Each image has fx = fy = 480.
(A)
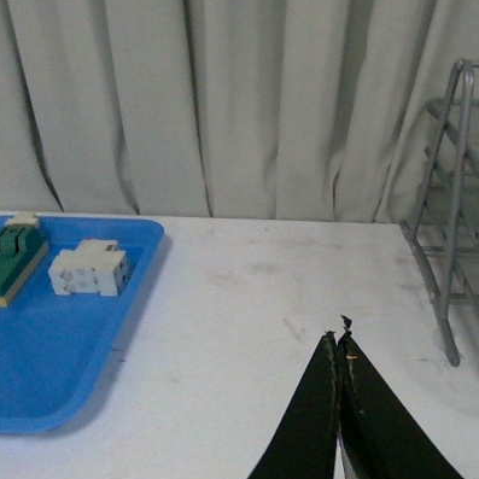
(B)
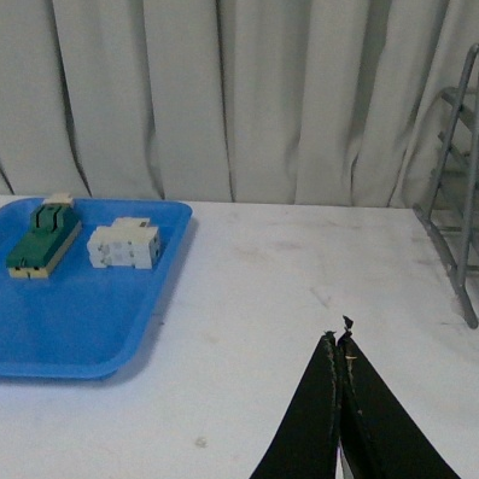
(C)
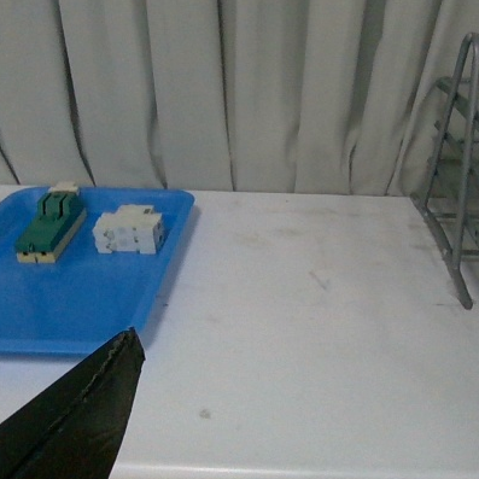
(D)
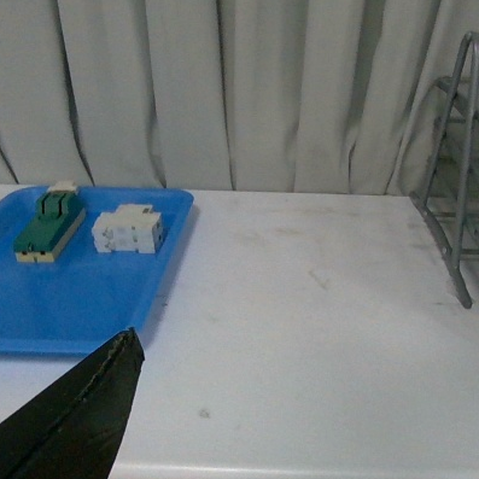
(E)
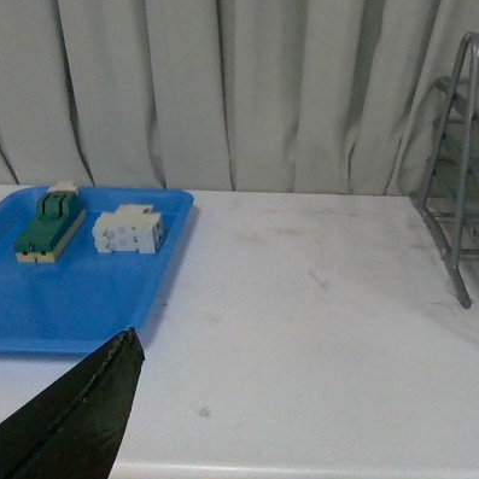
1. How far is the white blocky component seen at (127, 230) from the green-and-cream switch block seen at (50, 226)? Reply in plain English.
About 10.1 cm, straight-line.
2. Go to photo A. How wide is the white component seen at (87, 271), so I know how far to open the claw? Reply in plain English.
Around 8.5 cm across.
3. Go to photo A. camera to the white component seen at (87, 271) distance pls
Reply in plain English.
Its depth is about 54.3 cm.
